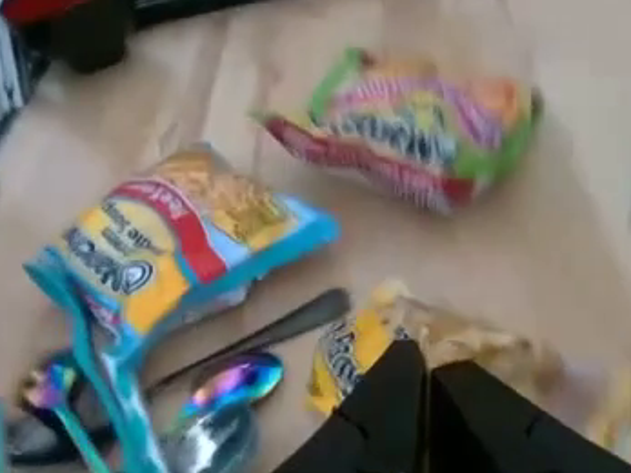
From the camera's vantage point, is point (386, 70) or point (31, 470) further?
point (386, 70)

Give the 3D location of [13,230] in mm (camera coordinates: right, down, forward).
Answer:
(-200, -4, 405)

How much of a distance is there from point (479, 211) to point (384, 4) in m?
0.278

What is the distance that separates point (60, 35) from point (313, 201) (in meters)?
0.297

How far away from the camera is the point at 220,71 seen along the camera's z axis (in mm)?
496

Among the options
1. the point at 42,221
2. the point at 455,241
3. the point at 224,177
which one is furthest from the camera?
the point at 42,221

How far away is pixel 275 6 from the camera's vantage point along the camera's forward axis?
22.24 inches

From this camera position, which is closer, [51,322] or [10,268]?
[51,322]

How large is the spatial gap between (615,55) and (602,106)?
0.198 ft

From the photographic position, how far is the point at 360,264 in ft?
1.010

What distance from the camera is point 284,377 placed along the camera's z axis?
269 millimetres

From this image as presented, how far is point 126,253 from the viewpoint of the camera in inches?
11.78

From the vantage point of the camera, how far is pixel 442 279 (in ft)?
0.943

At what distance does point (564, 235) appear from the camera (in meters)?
0.287

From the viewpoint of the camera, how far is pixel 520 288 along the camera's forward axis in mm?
271

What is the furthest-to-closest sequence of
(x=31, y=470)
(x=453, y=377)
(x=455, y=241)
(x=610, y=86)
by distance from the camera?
(x=610, y=86)
(x=455, y=241)
(x=31, y=470)
(x=453, y=377)

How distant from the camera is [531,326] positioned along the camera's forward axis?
255 millimetres

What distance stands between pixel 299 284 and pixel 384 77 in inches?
5.21

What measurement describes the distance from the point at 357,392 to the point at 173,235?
0.237m

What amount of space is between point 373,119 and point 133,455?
19.6 cm

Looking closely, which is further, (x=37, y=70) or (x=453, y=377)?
(x=37, y=70)

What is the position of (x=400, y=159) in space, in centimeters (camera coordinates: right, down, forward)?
(4.4, -3.9, 30.0)

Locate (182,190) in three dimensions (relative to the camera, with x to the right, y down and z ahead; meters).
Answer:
(-0.071, -0.025, 0.326)
